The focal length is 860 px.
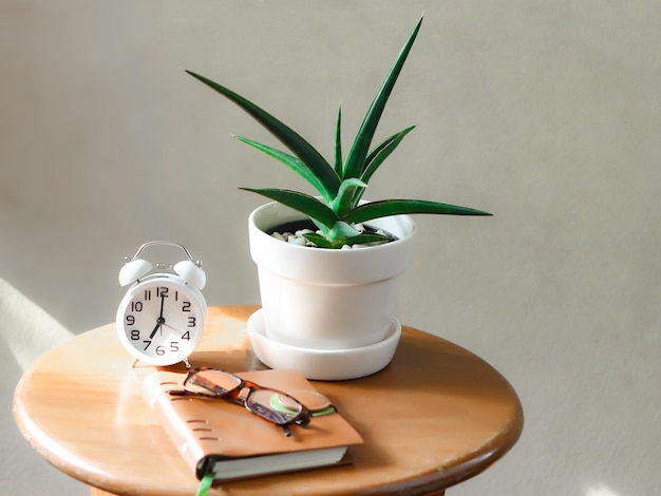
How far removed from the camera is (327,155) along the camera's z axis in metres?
1.90

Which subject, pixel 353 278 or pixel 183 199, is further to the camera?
pixel 183 199

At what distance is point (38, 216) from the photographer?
1833mm

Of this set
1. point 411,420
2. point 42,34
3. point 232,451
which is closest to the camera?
point 232,451

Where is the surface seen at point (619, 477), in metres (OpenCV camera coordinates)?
(0.65, 0.52, 1.95)

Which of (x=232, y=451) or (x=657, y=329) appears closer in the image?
(x=232, y=451)

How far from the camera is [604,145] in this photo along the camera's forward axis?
1.85 metres

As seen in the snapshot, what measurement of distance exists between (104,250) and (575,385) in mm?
1092

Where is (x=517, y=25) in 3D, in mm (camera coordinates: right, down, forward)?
(398, -472, 1827)

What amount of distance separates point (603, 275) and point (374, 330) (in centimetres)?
89

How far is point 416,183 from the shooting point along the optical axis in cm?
191

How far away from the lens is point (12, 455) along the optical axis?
6.15ft

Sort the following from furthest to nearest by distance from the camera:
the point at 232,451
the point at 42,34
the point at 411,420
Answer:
the point at 42,34 → the point at 411,420 → the point at 232,451

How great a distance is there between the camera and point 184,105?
186 centimetres

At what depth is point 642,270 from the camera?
1.88 m

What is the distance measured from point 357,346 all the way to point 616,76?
998 mm

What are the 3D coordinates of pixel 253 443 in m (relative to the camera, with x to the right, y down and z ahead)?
(-0.08, 0.21, 0.91)

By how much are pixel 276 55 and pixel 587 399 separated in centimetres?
103

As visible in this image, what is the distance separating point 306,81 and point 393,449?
1067mm

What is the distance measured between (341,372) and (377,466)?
0.77 feet

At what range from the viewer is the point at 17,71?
5.86ft

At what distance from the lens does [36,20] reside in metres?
1.78
